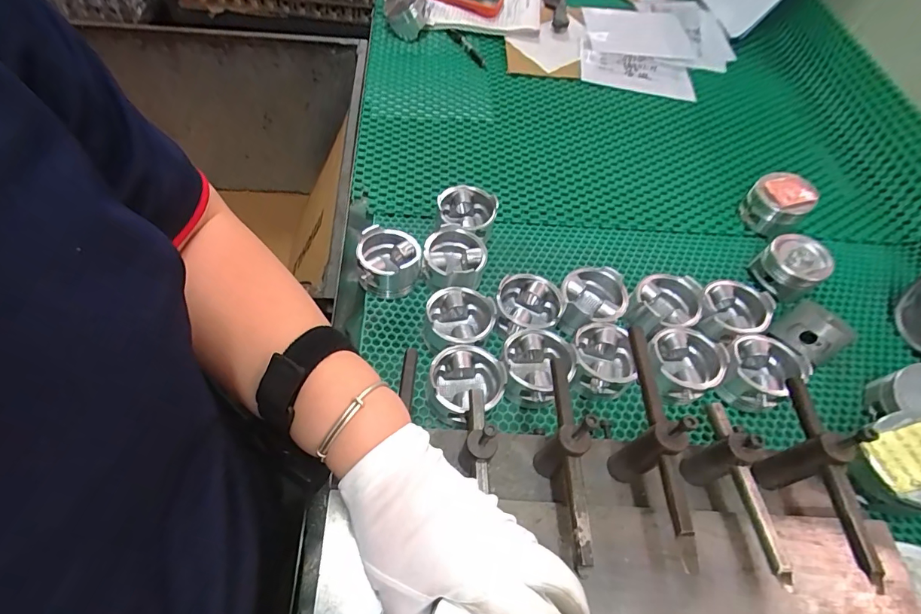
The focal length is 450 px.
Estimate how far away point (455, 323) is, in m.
0.507
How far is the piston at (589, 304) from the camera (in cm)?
55.9
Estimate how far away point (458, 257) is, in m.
0.547
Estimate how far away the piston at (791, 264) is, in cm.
61.5
